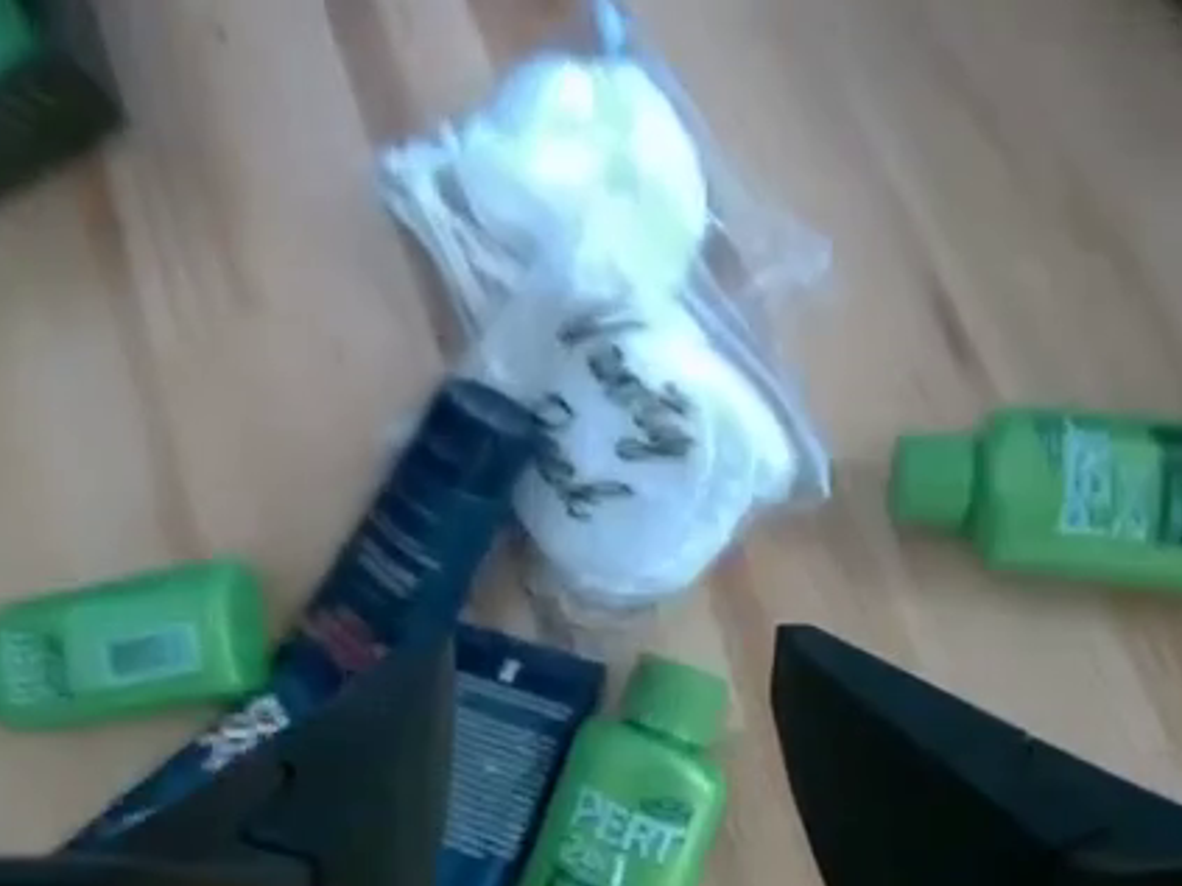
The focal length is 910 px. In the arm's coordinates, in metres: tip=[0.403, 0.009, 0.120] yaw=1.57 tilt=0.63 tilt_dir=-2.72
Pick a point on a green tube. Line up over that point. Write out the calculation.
Green tube: at (1155, 504)
Where the gripper would land: (722, 678)
Offset right in the picture ≈ 0.091 m
Offset up in the picture ≈ 0.035 m
Picture right, in the arm's axes = (cos(yaw), sin(yaw)) = (cos(1.57), sin(1.57)) = (0.001, 1.000)
Picture up, in the arm's axes = (-sin(yaw), cos(yaw)) = (-1.000, 0.001)
Move = offset right · picture right + offset up · picture up = 0.091 · (0.001, 1.000) + 0.035 · (-1.000, 0.001) = (-0.035, 0.091) m
Target = tip + move = (0.403, 0.009) + (-0.035, 0.091) = (0.368, 0.100) m
Length of the move = √((-0.035)² + 0.091²) = 0.097 m
Already lined up (within 0.02 m)? 0.097 ≥ 0.02, so no
